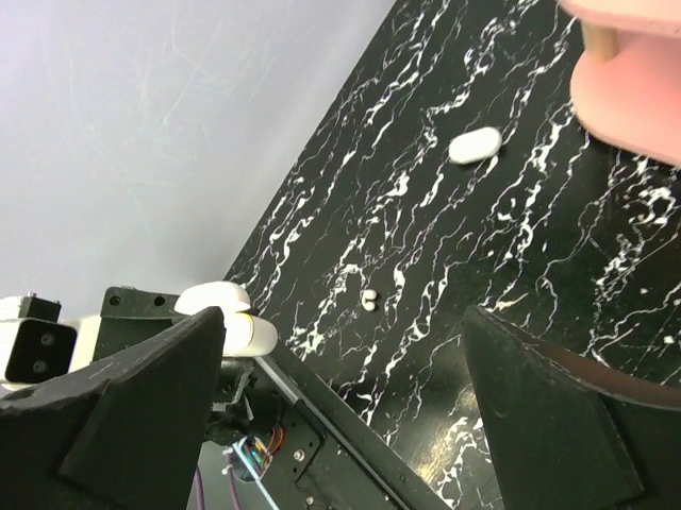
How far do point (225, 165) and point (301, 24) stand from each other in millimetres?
271

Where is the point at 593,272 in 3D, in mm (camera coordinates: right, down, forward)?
(257, 13, 427)

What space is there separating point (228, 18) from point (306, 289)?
0.428 meters

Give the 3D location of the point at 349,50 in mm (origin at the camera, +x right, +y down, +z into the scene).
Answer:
(9, -386, 764)

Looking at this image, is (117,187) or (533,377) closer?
(533,377)

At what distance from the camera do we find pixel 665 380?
36.7 cm

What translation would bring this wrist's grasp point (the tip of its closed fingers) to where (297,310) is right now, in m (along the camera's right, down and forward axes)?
(-0.070, 0.059, 0.489)

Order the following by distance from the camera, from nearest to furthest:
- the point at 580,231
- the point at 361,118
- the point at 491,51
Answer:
the point at 580,231 < the point at 491,51 < the point at 361,118

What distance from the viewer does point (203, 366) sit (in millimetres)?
128

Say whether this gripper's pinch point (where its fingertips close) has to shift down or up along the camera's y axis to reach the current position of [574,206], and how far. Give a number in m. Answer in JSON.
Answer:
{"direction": "up", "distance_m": 0.078}

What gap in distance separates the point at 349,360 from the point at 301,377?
8.4 centimetres

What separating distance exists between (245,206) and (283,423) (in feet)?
1.323

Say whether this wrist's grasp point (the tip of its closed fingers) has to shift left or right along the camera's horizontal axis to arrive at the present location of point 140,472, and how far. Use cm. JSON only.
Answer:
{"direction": "left", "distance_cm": 4.2}

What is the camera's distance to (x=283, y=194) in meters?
0.747

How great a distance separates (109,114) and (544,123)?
583mm

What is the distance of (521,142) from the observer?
1.702 ft

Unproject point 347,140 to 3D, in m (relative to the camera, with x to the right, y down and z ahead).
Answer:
(0.005, -0.199, 0.699)

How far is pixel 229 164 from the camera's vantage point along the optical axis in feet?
2.393

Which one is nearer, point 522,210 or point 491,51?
point 522,210

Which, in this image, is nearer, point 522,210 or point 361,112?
point 522,210

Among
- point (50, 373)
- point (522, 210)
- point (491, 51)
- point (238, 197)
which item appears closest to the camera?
point (50, 373)

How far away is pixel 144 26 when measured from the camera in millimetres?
561

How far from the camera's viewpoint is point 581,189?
460 mm

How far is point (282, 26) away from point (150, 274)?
47.7 cm

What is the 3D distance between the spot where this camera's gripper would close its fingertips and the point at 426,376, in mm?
375

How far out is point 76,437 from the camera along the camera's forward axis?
0.224 feet

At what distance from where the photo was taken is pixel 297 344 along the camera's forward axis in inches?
24.29
